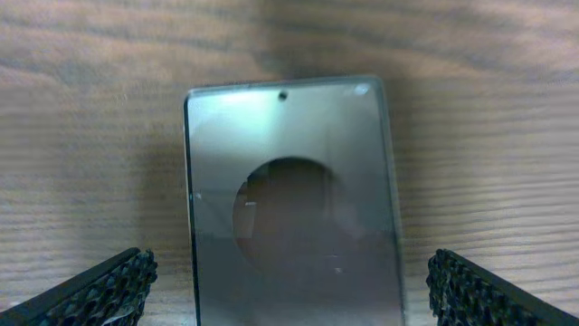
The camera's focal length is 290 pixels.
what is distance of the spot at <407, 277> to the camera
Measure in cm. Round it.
12 centimetres.

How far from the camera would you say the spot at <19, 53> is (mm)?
Maybe 115 millimetres.

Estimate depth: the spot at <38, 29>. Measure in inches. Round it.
The spot at <38, 29> sits about 5 inches away.

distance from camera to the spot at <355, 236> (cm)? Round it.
It's 11 centimetres away.

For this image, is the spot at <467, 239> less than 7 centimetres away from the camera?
no

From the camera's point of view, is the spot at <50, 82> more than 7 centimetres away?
yes

